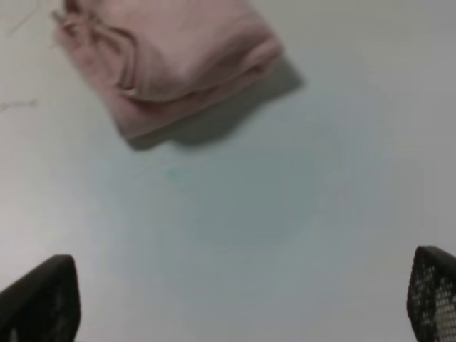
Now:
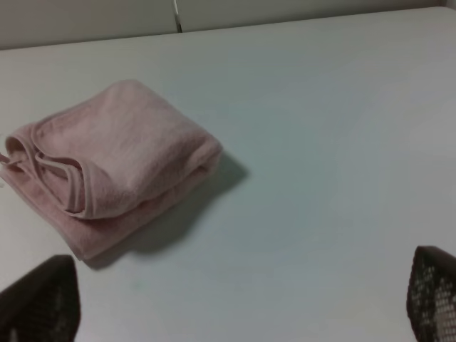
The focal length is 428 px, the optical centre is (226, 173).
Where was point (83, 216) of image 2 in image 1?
[132, 94]
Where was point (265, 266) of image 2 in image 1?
[301, 181]
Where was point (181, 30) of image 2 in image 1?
out of view
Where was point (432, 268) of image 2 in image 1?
on the gripper
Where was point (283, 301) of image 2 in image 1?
[312, 218]
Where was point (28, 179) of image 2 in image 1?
[81, 45]
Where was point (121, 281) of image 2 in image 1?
[159, 165]
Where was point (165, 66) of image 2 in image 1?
out of view
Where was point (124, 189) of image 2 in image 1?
[176, 75]
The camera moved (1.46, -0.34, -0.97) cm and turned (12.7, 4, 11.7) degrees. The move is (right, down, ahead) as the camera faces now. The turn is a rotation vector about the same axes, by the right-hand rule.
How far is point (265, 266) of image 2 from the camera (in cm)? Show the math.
In image 1: (301, 181)
Lens distortion: small
Corrected for the turn = (301, 181) rotated by (-12.7, -4, -11.7) degrees = (282, 264)
Parallax in x = 282 - 265 = 17 px
Pixels from centre = 282 - 226 = 56 px
Depth = (focal length * move right - pixels from centre * move ahead) / parallax = (428 * 1.46 - 56 * (-0.97)) / 17 = (624.88 - (-54.32)) / 17 = 679.2 / 17 = 40.0 cm
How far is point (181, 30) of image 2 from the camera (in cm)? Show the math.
In image 1: out of view, so can't triangulate
Estimated depth ~ 65.6 cm
